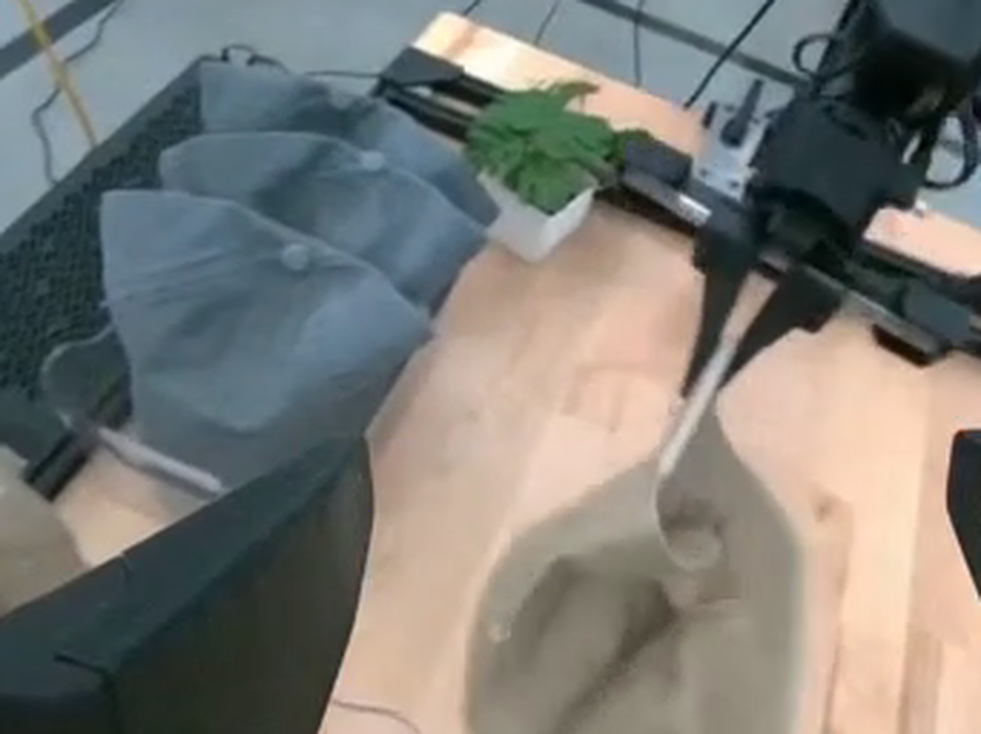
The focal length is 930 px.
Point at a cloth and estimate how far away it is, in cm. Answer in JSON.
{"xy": [316, 184], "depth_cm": 55.3}
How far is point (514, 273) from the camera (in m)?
0.761
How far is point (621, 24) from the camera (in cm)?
262.7
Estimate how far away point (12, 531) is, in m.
0.362
